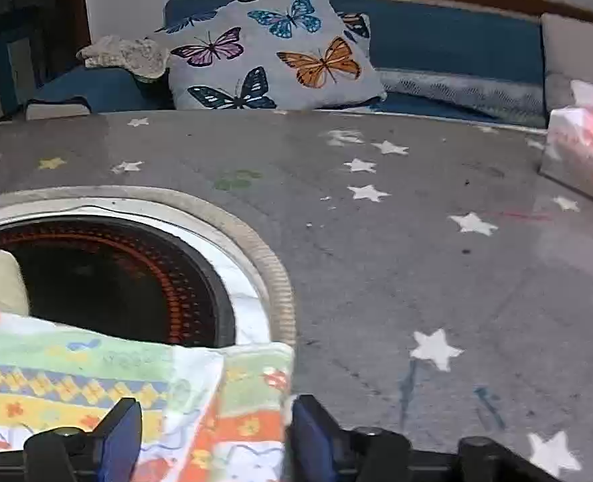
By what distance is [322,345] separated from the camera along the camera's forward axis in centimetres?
20.2

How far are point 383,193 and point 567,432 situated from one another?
0.198 meters

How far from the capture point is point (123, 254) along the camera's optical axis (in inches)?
10.44

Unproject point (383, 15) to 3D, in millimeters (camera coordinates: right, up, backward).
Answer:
(320, 775, -1583)

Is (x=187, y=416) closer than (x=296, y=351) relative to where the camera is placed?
Yes

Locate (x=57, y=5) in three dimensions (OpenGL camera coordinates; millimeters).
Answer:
(-1777, 1906, -3270)

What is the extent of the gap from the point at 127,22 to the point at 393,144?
173.9 centimetres

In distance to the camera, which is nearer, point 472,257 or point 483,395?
point 483,395

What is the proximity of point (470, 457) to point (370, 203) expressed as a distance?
0.236m

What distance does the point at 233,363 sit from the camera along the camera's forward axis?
17.9 cm

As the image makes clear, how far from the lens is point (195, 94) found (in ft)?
4.410

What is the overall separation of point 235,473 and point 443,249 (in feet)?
0.581

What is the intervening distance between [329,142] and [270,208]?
0.126 m

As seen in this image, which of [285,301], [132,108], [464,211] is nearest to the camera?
[285,301]

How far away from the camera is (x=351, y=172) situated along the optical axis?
13.89 inches

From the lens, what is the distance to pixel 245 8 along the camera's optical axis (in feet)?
4.774

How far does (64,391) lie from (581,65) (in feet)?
6.029

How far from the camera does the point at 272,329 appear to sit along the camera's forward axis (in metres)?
0.209

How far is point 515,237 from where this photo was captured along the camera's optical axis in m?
0.283

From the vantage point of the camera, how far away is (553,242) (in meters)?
0.282

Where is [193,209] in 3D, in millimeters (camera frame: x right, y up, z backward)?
(-62, 20, -301)

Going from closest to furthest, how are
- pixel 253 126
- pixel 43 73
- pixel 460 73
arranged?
pixel 253 126 → pixel 460 73 → pixel 43 73

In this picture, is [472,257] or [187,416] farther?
[472,257]
